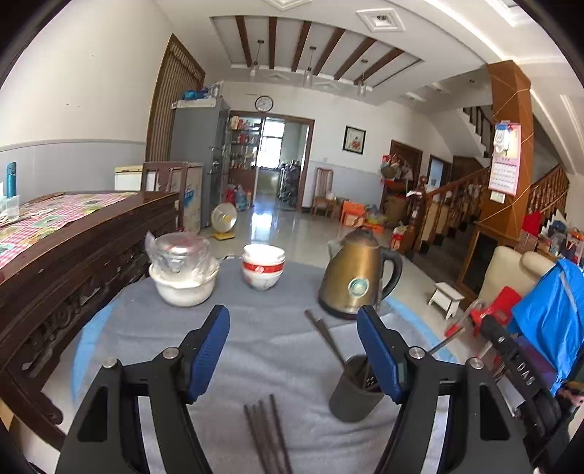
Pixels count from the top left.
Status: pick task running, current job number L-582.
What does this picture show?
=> A robot gripper reaches over a grey table holding a gold kettle, bowls and a utensil holder, in a large room with dark wooden furniture and a staircase.
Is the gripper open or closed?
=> It is open.
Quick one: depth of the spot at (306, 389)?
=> Looks like 33.8 cm.
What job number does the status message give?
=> The current job number is L-582.
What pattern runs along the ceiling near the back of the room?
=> A row of dark parallel beams
